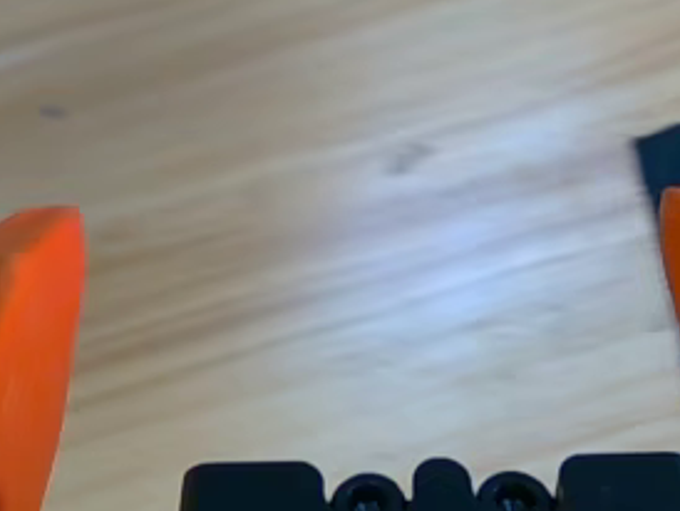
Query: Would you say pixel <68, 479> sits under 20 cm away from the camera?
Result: No.
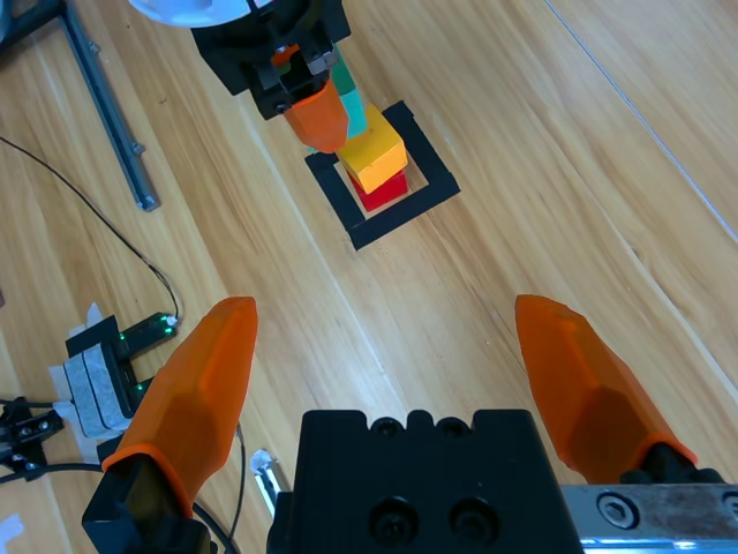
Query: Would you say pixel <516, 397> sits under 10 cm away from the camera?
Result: No.
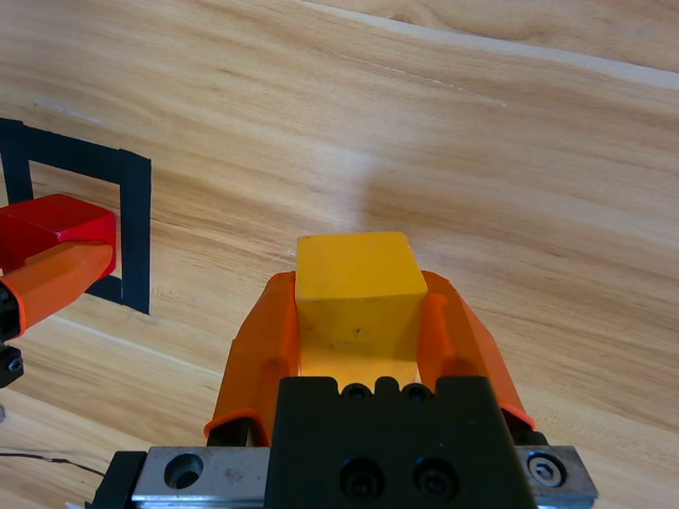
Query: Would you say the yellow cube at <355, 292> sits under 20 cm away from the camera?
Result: Yes.
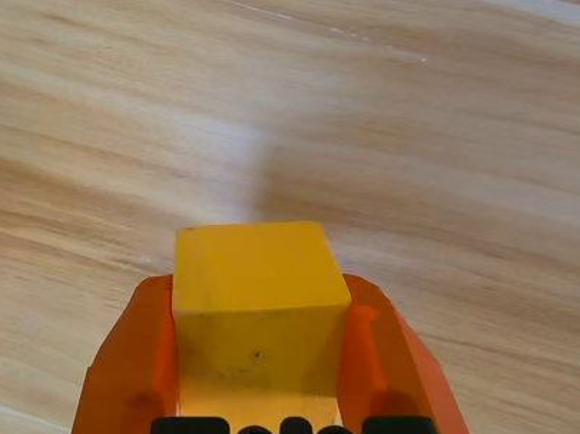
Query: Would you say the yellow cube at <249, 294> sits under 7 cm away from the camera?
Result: No.
